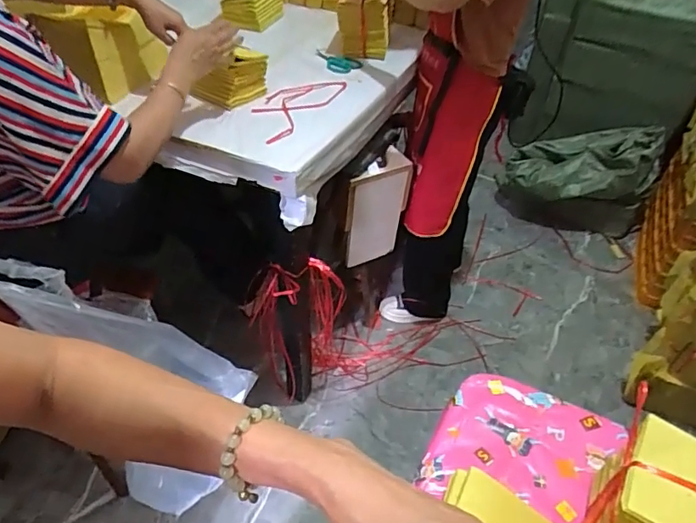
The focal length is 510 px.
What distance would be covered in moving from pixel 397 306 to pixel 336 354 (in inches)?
10.57

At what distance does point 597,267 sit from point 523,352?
514 millimetres

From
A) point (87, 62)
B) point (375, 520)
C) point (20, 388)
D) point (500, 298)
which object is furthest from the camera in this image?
point (500, 298)

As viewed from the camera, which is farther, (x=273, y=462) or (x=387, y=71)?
(x=387, y=71)

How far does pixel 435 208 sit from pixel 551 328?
572 mm

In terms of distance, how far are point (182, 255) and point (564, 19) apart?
1723 mm

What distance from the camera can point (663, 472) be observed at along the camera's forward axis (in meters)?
0.50

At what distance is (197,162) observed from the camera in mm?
1029

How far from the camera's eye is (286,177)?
0.97 metres

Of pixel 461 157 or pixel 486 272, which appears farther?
pixel 486 272

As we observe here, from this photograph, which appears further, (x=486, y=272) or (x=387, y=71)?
(x=486, y=272)

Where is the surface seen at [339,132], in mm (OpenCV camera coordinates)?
(-19, -271, 1076)

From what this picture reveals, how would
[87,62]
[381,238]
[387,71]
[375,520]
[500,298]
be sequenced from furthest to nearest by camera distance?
[500,298], [381,238], [387,71], [87,62], [375,520]

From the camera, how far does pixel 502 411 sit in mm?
689

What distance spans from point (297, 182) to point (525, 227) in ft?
4.29

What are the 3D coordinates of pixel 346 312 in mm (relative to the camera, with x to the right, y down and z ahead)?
(-4, 172, 1751)

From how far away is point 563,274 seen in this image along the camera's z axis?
1877mm

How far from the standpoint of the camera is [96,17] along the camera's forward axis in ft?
3.47

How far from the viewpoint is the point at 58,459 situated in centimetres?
133.2

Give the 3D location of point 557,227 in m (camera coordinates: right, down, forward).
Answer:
(0.821, -0.131, 2.013)

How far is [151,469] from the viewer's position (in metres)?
1.03

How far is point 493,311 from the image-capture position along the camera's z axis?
179.0 cm

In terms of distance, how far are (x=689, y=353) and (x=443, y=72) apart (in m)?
0.96
